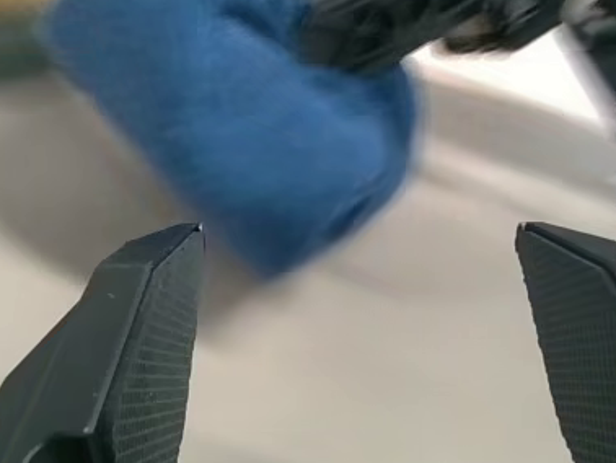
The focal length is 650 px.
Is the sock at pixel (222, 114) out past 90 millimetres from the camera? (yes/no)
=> Yes
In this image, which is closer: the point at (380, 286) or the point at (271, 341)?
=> The point at (271, 341)
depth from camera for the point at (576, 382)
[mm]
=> Approx. 83 millimetres
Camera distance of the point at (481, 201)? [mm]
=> Approx. 220 millimetres
